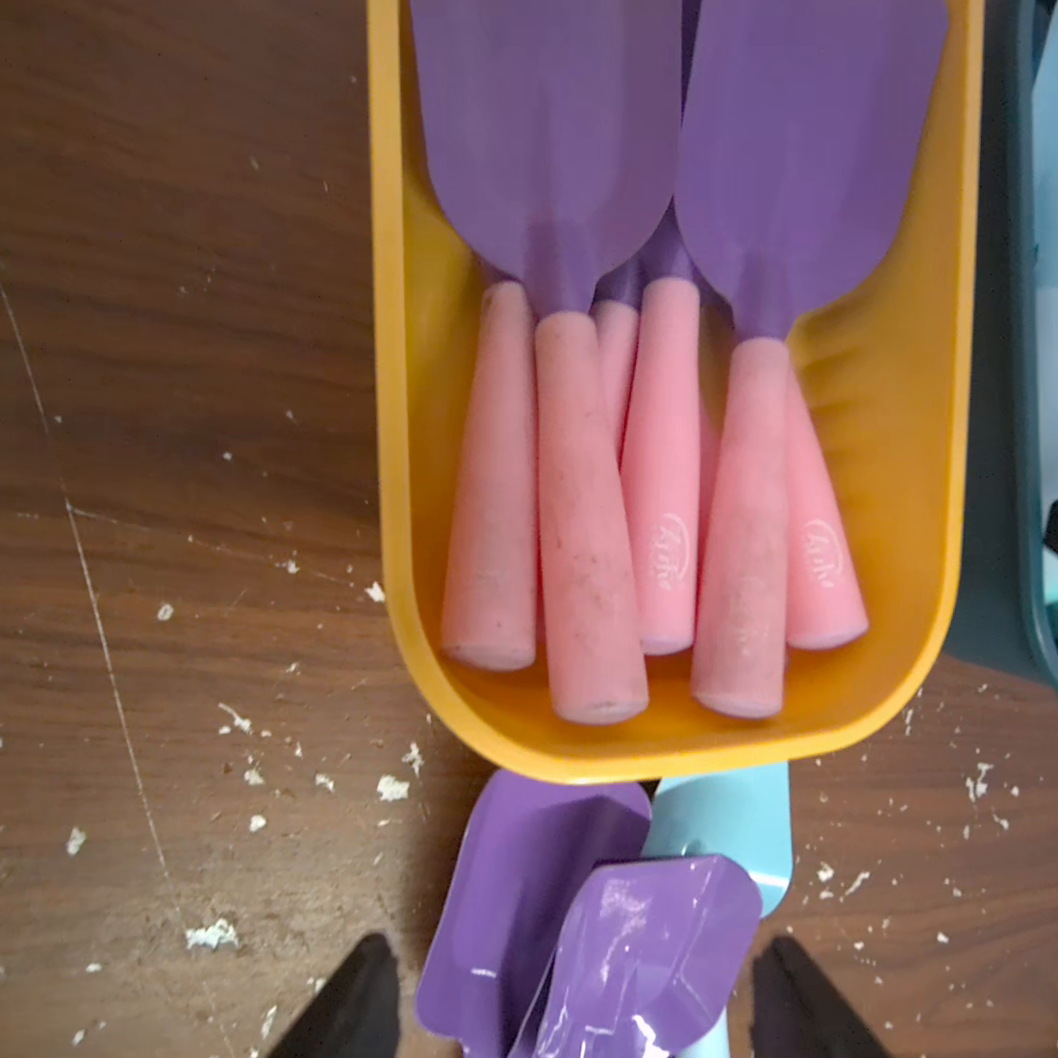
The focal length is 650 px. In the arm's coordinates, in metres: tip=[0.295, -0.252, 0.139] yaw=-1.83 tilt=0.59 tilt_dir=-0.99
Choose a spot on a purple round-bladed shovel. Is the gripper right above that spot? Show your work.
Purple round-bladed shovel: pixel (541, 837)
Going straight down, the gripper lands at: (414, 712)
Offset right in the picture ~ 0.037 m
Offset up in the picture ~ -0.039 m
Picture right, in the arm's axes = (cos(yaw), sin(yaw)) = (cos(-1.83), sin(-1.83)) = (-0.256, -0.967)
Picture up, in the arm's axes = (-sin(yaw), cos(yaw)) = (0.967, -0.256)
Move = offset right * picture right + offset up * picture up = 0.037 * (-0.256, -0.967) + (-0.039) * (0.967, -0.256) = (-0.047, -0.026) m
Goal = tip + move = (0.295, -0.252) + (-0.047, -0.026) = (0.248, -0.278) m
Length of the move = sqrt((-0.047)**2 + (-0.026)**2) = 0.054 m
Lined up (within 0.02 m)? 0.054 >= 0.02, so no
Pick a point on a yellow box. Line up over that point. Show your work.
Yellow box: pixel (880, 352)
Going straight down, the gripper lands at: (414, 712)
Offset right in the picture ~ 0.143 m
Offset up in the picture ~ 0.108 m
Picture right, in the arm's axes = (cos(yaw), sin(yaw)) = (cos(-1.83), sin(-1.83)) = (-0.256, -0.967)
Picture up, in the arm's axes = (-sin(yaw), cos(yaw)) = (0.967, -0.256)
Move = offset right * picture right + offset up * picture up = 0.143 * (-0.256, -0.967) + 0.108 * (0.967, -0.256) = (0.068, -0.166) m
Goal = tip + move = (0.295, -0.252) + (0.068, -0.166) = (0.363, -0.418) m
Length of the move = sqrt(0.068**2 + (-0.166)**2) = 0.179 m
Lined up before moving (within 0.02 m)? 0.179 >= 0.02, so no
